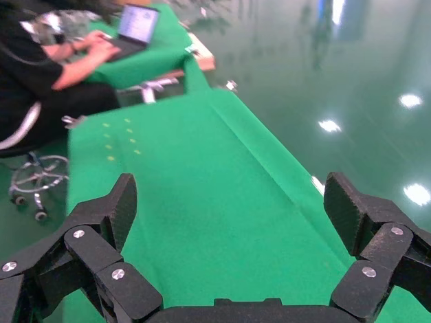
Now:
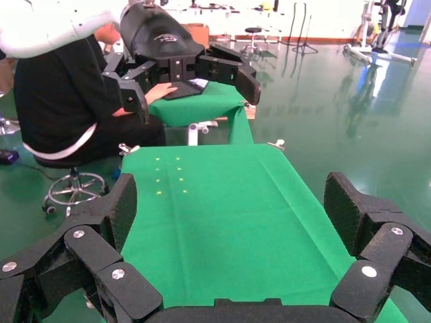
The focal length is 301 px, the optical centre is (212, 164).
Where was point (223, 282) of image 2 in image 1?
[183, 233]
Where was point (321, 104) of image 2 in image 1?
[282, 40]
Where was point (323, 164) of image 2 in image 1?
[290, 101]
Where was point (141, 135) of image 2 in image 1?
[92, 105]
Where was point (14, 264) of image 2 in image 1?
on the gripper
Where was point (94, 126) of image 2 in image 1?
[37, 105]
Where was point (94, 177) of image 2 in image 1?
[57, 159]
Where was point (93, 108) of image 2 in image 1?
[29, 86]
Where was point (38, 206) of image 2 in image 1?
[6, 199]
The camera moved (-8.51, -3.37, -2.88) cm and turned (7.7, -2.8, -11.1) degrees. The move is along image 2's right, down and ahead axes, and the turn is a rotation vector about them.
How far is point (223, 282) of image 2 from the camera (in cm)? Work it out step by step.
Match in image 1: (183, 233)
Lens distortion: small
Corrected for the turn = (183, 233) rotated by (-7.7, 2.8, 11.1) degrees = (180, 271)
Shift in x = 180 - 223 = -43 px
Pixels from centre = 180 - 212 = -32 px
Depth = (focal length * move right - pixels from centre * move ahead) / shift = (301 * (-8.51) - (-32) * (-2.88)) / (-43) = (-2561.51 - 92.16) / (-43) = -2653.67 / (-43) = 61.7 cm
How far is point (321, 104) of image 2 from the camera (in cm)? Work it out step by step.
Match in image 1: (282, 40)
Lens distortion: small
Corrected for the turn = (282, 40) rotated by (-7.7, 2.8, 11.1) degrees = (313, 100)
Shift in x = 313 - 321 = -8 px, too small to triangulate
Depth by eye ~ 283.4 cm
